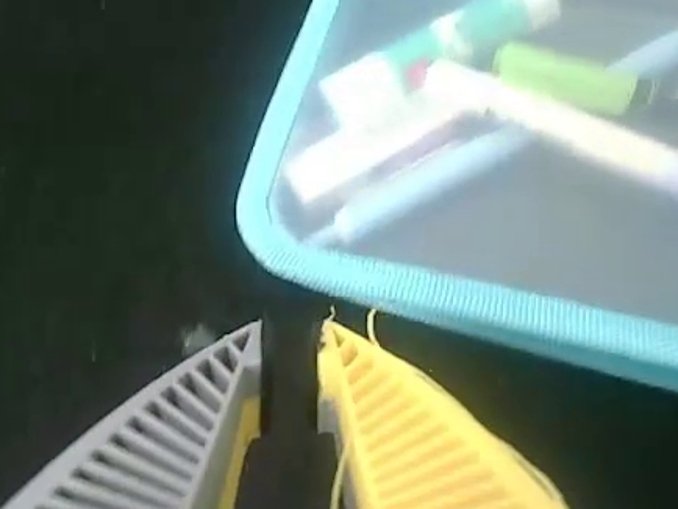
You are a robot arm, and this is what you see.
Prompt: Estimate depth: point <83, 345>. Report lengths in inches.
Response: 8 inches

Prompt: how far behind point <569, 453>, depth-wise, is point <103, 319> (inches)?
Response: 1 inch

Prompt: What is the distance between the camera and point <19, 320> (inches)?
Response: 9 inches

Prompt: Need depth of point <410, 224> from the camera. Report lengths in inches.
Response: 8 inches

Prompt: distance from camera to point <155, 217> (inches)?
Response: 9 inches

